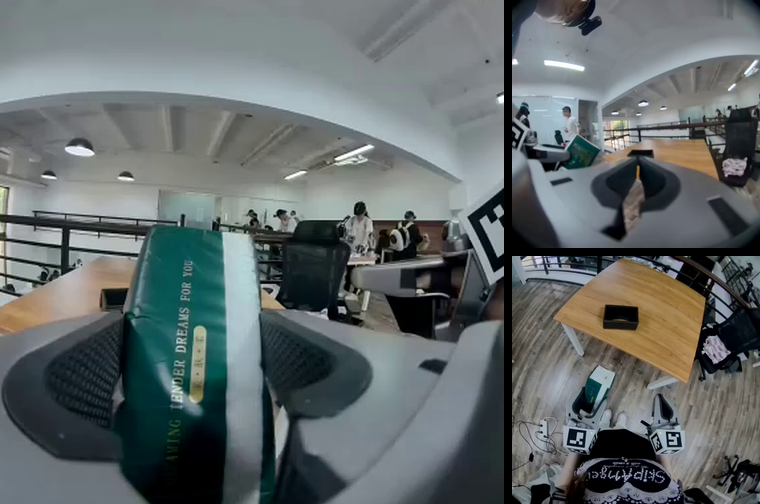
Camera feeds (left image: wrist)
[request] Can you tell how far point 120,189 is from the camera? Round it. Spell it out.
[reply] five hundred twenty-four centimetres
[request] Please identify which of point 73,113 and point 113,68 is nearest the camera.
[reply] point 113,68
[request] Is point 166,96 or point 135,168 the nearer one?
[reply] point 166,96
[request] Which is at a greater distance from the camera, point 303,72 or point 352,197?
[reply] point 352,197
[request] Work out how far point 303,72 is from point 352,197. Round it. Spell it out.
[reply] four hundred eighty-two centimetres
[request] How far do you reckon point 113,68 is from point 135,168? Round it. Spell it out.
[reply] five hundred fifteen centimetres
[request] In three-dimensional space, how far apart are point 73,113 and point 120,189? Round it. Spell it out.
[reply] two hundred eighty-one centimetres
